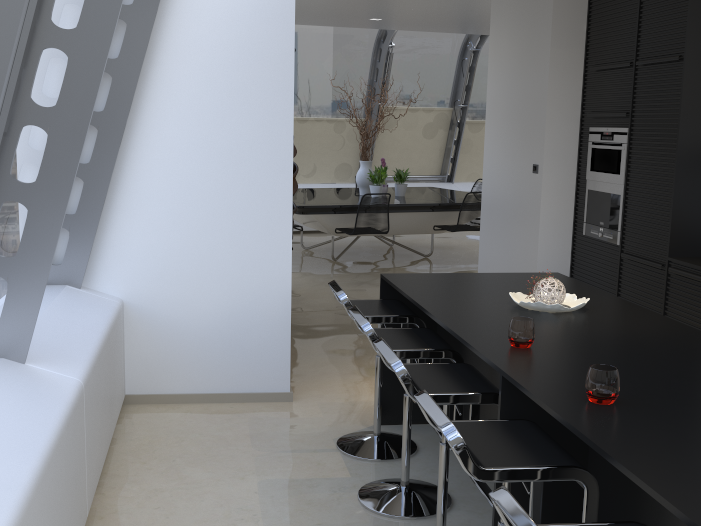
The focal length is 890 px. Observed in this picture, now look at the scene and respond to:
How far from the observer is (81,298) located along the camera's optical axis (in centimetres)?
474

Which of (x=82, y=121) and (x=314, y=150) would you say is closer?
(x=82, y=121)

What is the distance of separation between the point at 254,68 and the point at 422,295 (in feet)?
5.59

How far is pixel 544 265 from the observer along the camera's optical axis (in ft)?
23.2

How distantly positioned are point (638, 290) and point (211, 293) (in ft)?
9.50

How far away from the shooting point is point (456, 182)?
14614 millimetres

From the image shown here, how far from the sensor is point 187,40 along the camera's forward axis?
4.91 m

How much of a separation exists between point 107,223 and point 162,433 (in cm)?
124

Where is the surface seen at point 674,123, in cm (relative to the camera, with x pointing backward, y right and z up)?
(-564, 200, 86)

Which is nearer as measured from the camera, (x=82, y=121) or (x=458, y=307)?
(x=82, y=121)

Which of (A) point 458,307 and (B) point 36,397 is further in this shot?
(A) point 458,307

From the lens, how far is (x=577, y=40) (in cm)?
684

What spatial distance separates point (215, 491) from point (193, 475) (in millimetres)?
220

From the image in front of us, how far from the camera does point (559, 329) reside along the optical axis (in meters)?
3.59

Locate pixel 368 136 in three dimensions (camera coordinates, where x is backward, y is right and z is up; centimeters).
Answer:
(-1118, 22, 158)

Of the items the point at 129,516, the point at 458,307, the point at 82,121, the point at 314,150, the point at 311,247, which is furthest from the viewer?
the point at 314,150

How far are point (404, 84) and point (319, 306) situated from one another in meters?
6.55

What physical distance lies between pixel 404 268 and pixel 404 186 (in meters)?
1.34

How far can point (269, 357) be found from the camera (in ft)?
17.3

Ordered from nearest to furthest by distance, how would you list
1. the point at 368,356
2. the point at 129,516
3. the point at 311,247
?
the point at 129,516 → the point at 368,356 → the point at 311,247

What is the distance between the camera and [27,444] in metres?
2.70

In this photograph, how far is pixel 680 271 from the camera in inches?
218

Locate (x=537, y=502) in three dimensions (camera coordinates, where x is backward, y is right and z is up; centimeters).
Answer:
(-288, 60, -77)
